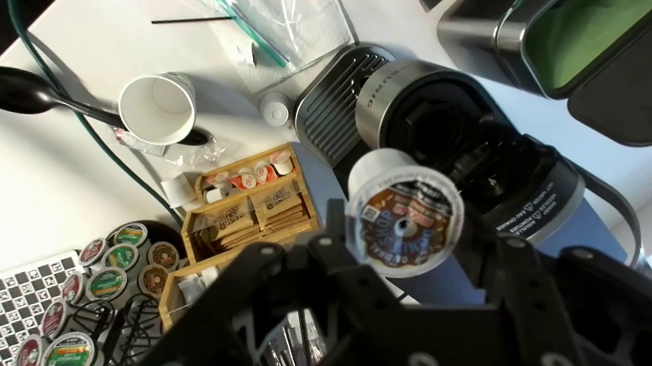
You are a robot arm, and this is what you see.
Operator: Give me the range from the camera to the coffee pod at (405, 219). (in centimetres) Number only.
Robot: 15.2
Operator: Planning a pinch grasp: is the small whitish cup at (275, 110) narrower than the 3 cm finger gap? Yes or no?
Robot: no
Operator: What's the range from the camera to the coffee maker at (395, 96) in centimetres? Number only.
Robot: 33.9
